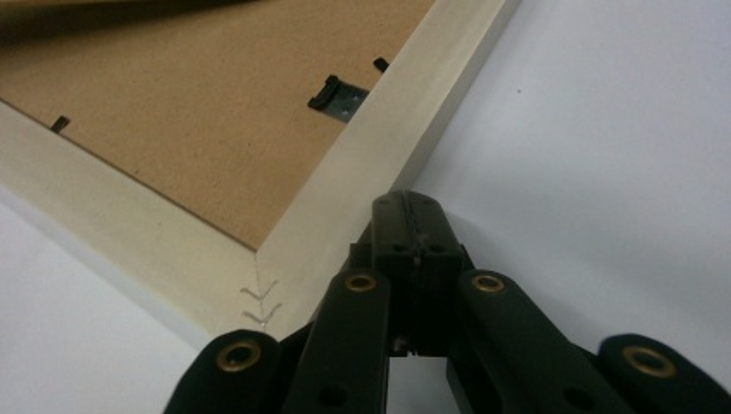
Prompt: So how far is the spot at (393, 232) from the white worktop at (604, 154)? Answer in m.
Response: 0.084

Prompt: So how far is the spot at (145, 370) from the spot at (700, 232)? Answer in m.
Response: 0.166

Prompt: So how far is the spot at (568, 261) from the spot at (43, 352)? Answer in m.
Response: 0.163

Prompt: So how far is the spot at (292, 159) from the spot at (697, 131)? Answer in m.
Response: 0.140

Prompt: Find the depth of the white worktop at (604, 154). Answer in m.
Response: 0.121

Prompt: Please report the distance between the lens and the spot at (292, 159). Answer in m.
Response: 0.151

